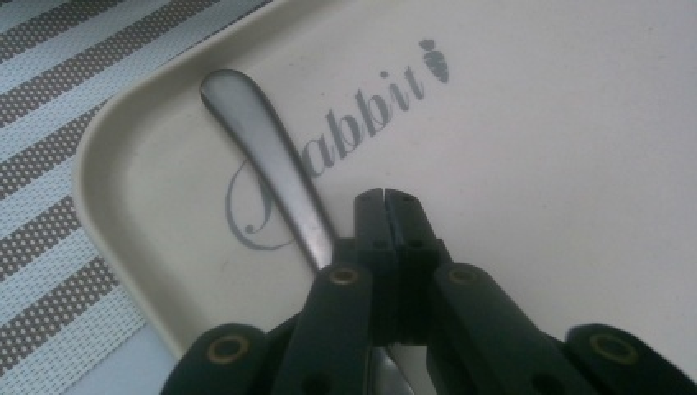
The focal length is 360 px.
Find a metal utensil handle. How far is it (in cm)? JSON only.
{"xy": [235, 101], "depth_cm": 11.9}
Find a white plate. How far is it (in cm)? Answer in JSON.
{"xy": [538, 145], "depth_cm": 13.0}
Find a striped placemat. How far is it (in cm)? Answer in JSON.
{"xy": [81, 46], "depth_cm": 12.8}
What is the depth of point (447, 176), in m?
0.123
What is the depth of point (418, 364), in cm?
8.9
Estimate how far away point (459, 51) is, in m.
0.139
